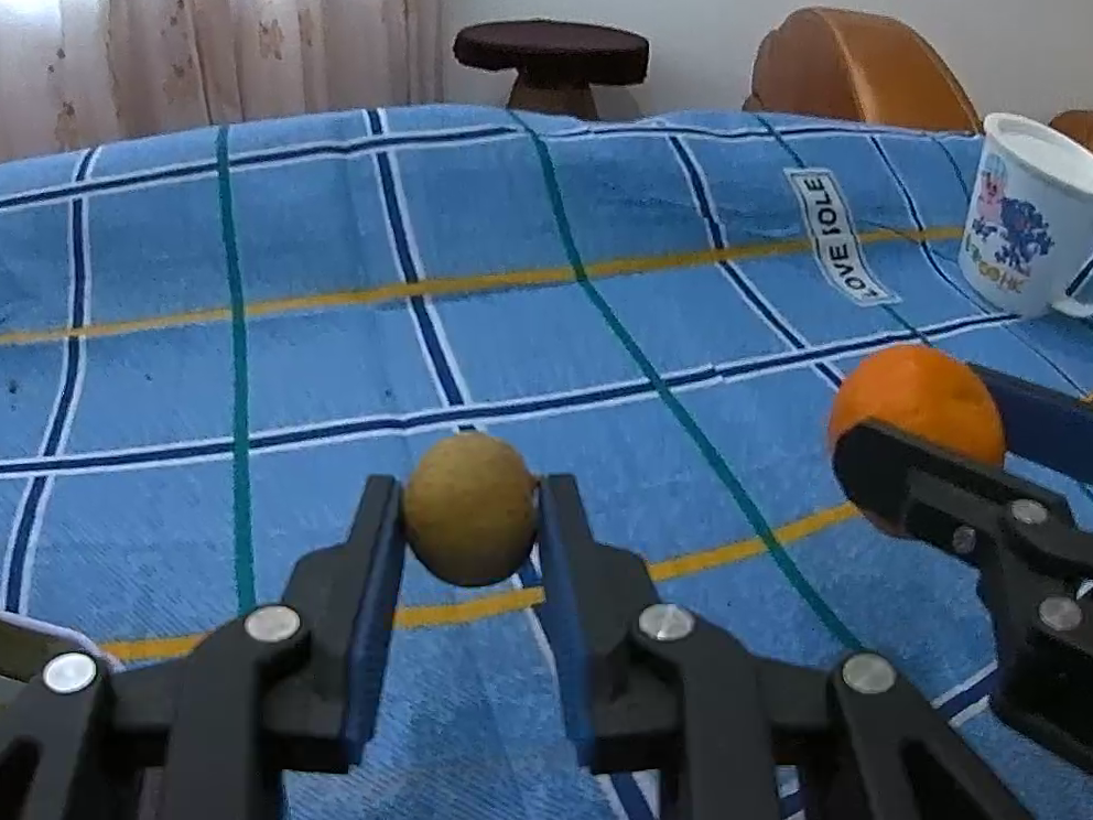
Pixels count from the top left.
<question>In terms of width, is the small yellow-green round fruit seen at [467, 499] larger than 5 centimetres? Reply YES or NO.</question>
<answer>NO</answer>
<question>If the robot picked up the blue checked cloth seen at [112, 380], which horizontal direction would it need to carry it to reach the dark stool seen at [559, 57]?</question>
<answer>right</answer>
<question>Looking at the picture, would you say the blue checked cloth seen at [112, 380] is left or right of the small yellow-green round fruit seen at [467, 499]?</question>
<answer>left</answer>
